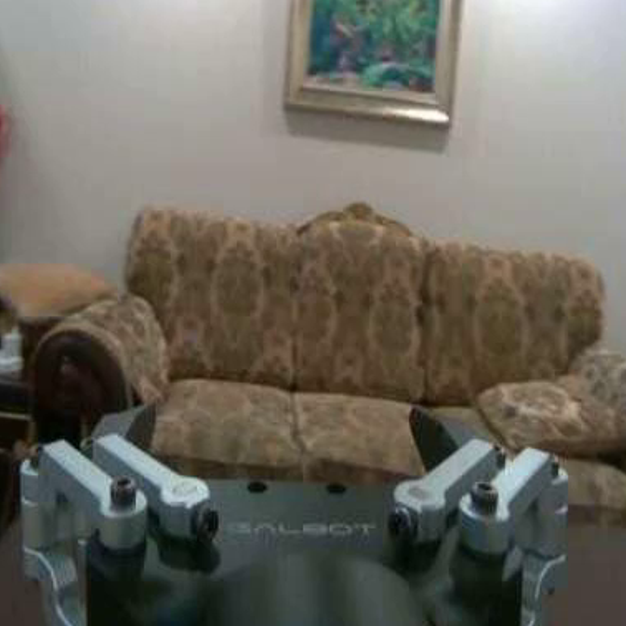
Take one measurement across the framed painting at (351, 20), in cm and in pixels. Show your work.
Physical span ≈ 77.6 cm
Edge pixels: (292, 15), (457, 29)
Apparent span = √((457 - 292)² + (29 - 15)²) = 166 px
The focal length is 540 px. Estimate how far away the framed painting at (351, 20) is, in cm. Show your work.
Depth = focal length · physical span / apparent span = 540 · 77.6 / 166 = 252.4 cm
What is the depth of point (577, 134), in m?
2.55
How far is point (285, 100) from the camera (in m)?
2.56
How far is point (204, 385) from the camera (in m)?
2.11
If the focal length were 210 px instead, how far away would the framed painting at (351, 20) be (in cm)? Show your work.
Depth = focal length · physical span / apparent span = 210 · 77.6 / 166 = 98.2 cm
